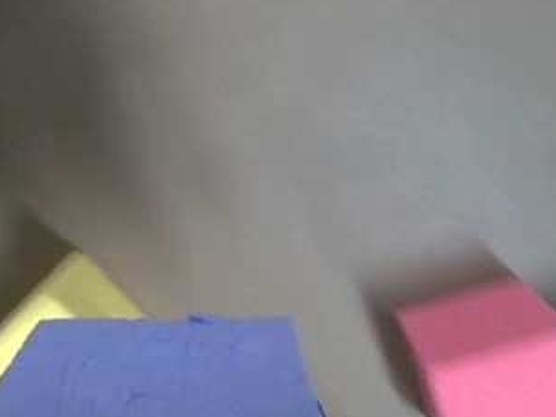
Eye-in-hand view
Question: Depth estimate for the spot at <87, 364>, please. Give it in centimeters.
Answer: Approx. 14.1 centimeters.

Question: Depth estimate for the spot at <435, 100>, please. Give it in centimeters.
Answer: Approx. 32.7 centimeters.

Question: Depth estimate for the spot at <494, 360>, please. Give it in centimeters.
Answer: Approx. 29.5 centimeters.

